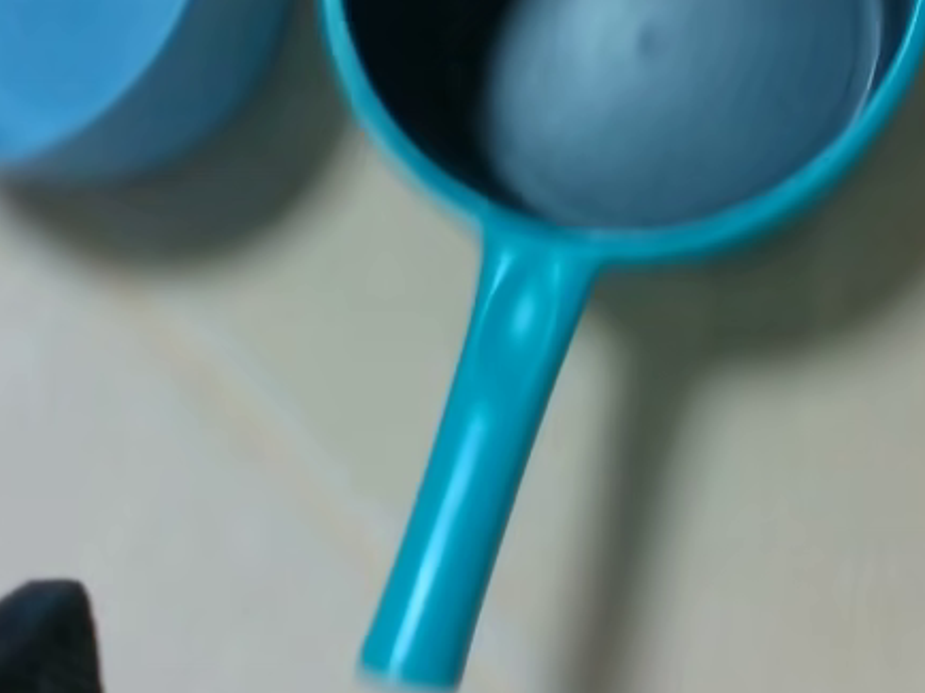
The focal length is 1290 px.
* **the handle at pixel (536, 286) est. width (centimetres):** 1.5
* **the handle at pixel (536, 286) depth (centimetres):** 21.2
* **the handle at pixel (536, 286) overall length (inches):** 2.9
